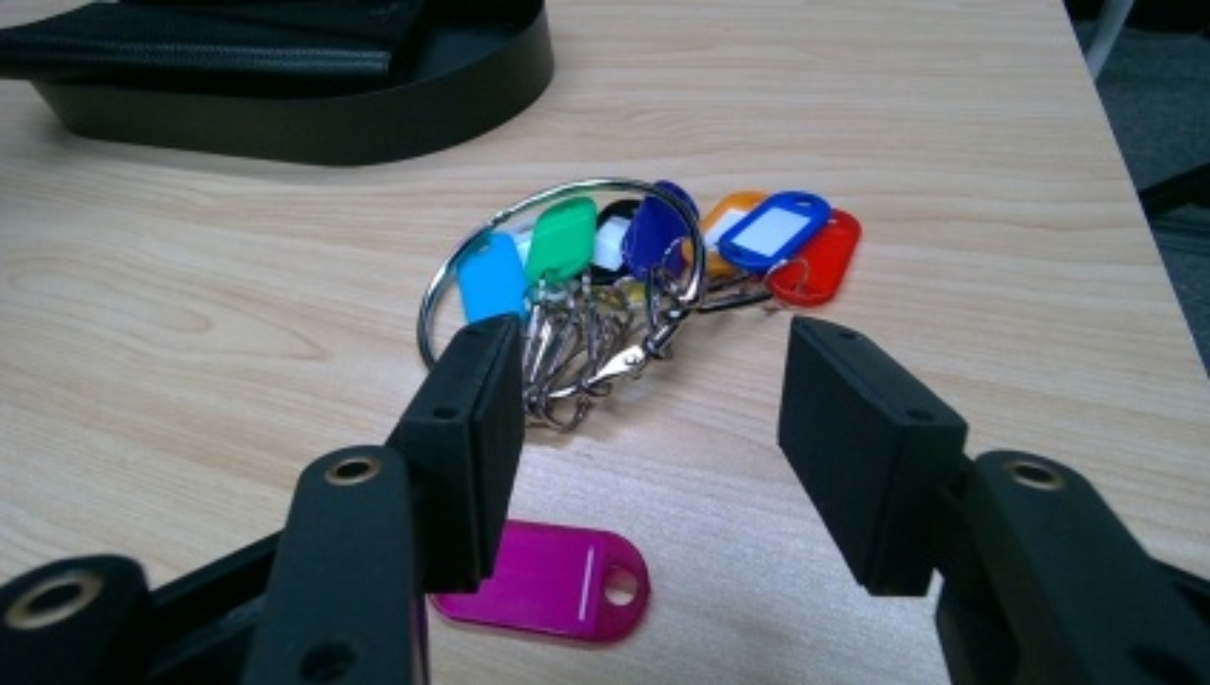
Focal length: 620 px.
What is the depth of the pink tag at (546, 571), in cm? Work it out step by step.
True size: about 2.1 cm
Endpoints: (536, 632), (554, 525)
Apparent size = sqrt((554 - 536)^2 + (632 - 525)^2) = 109 px
Distance = focal length * true size / apparent size = 620 * 2.1 / 109 = 11.9 cm
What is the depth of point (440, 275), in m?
0.199
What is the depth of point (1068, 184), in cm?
20.6
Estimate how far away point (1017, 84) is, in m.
0.253
